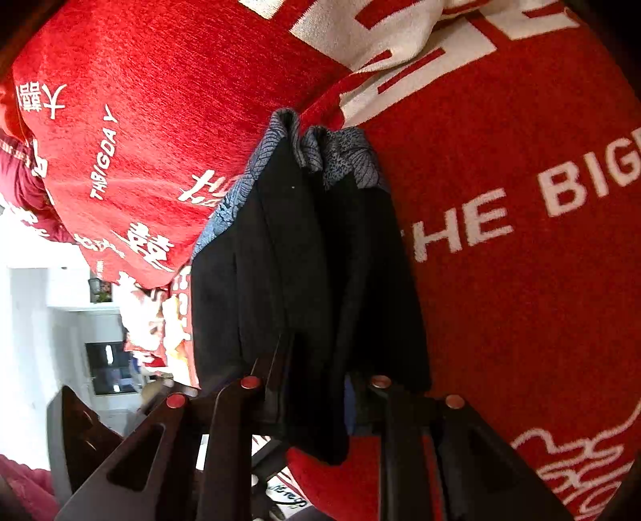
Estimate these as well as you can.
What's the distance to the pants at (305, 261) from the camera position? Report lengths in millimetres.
I'd say 127 mm.

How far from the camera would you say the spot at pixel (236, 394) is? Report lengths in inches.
Around 2.9 in.

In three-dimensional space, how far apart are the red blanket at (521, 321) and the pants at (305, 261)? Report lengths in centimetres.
Roughly 11.8 cm in a straight line.

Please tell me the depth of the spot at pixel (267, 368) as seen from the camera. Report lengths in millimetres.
Estimated at 94 mm.

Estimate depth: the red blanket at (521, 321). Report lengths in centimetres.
I'd estimate 8.8 cm.

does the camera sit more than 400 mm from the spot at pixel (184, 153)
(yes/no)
No

